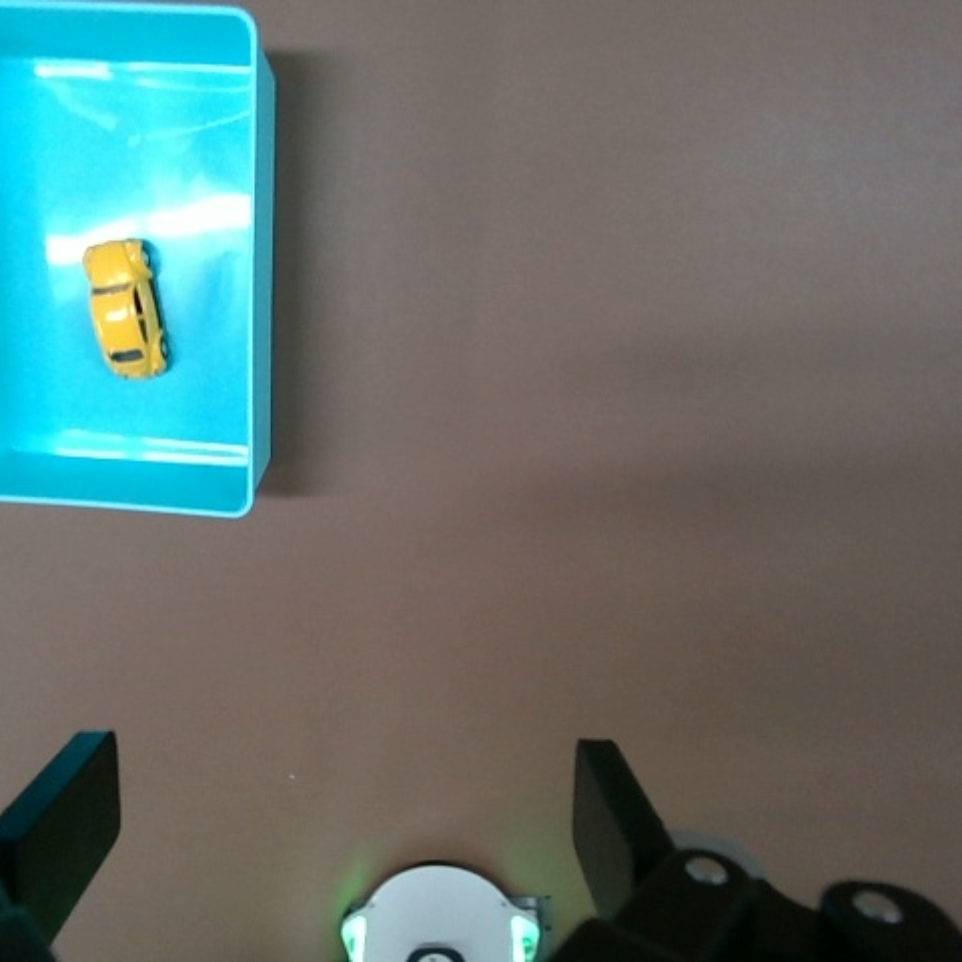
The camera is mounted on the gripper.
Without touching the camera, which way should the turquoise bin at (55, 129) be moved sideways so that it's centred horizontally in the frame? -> right
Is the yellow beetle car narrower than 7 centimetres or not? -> yep
